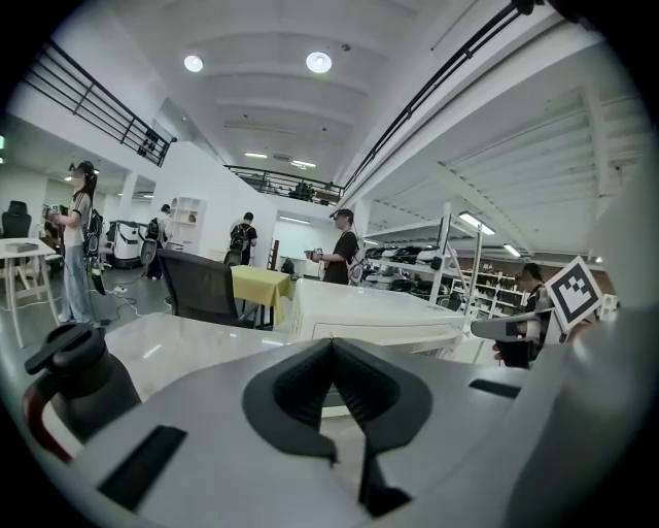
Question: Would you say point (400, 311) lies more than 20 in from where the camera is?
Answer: No.

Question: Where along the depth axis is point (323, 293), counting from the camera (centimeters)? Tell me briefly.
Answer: The range from the camera to point (323, 293) is 33.8 cm.

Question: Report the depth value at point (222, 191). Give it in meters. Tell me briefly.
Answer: Point (222, 191) lies at roughly 3.091 m from the camera.

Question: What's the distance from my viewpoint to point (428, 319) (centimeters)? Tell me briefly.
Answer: The distance from the camera to point (428, 319) is 27.3 cm.

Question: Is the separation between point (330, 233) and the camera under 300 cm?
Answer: No.

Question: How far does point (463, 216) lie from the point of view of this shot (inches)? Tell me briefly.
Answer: Along the camera's viewing axis, point (463, 216) is 82.4 in out.

